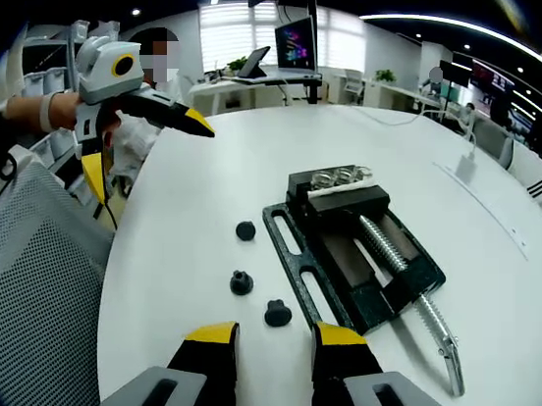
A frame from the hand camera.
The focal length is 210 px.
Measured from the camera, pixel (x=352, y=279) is 12.6 cm away.
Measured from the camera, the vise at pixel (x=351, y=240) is 15.2 cm away.
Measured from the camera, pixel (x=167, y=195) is 25.5 cm away.
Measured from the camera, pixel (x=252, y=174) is 28.4 cm away.
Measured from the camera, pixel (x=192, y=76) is 329.7 cm away.
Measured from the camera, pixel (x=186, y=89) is 342.2 cm away.
